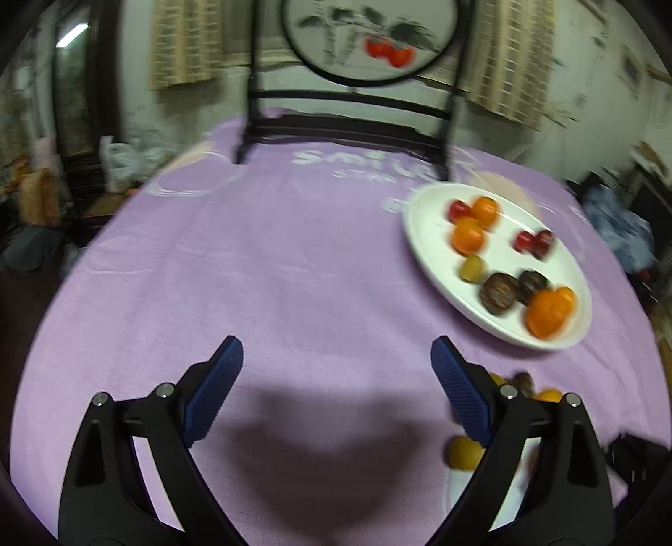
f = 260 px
Based on this photo, what's the distance between the point at (446, 414) and the point at (133, 136)? In m, please. Answer: 1.562 metres
How much distance separates the camera from the point at (352, 181)? In m, please. Answer: 0.337 metres
So is the point at (446, 414) further from the camera than 0.093 metres, would you say? Answer: yes
camera to the point at (133, 136) distance pls
In m, please. Answer: 0.899 metres
As seen in the photo, which lies farther from the camera: the point at (252, 112) or the point at (499, 173)? Answer: the point at (499, 173)
Quick one: depth of the point at (468, 85)? In m, please. Answer: 0.731 metres
What's the distance to the point at (545, 314) from the camera position? In m, please. Answer: 0.169 metres
